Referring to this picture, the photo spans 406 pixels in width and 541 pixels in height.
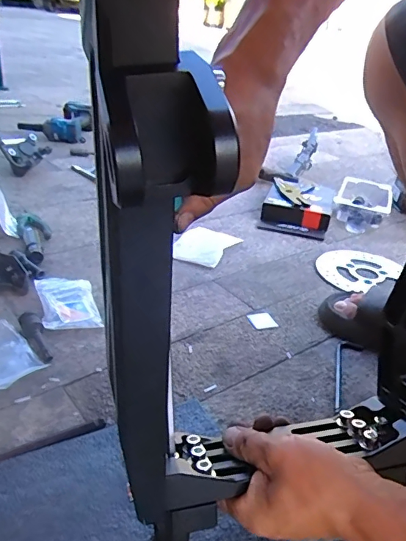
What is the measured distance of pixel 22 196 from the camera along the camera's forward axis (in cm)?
90.9

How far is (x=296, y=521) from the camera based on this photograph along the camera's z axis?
0.942ft

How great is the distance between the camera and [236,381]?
0.541m

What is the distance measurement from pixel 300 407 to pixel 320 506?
23.3 cm

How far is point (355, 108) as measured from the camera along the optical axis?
1836 millimetres

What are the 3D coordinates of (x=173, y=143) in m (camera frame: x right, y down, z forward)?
(-0.011, -0.045, 0.164)

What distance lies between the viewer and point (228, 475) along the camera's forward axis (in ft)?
1.047

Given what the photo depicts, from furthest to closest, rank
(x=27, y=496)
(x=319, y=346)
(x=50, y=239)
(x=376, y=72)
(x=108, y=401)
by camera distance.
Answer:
(x=50, y=239)
(x=319, y=346)
(x=108, y=401)
(x=376, y=72)
(x=27, y=496)

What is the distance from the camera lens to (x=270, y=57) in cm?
28.7

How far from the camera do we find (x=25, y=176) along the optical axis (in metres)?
1.005

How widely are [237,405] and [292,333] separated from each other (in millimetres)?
163

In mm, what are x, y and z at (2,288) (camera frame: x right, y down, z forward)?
(-285, 25, 643)

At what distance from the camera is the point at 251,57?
0.937 ft

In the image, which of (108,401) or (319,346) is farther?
(319,346)

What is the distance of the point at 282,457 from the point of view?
11.84 inches

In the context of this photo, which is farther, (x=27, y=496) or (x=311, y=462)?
(x=27, y=496)

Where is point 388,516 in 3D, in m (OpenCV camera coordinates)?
(0.107, 0.143, 0.265)

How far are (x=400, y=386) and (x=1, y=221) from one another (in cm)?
64.2

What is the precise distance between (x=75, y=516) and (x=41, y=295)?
32.1cm

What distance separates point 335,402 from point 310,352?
0.084 meters

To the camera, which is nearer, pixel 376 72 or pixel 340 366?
pixel 376 72

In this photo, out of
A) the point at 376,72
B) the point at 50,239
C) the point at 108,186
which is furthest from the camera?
the point at 50,239

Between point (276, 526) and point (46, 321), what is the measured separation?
38.8 centimetres
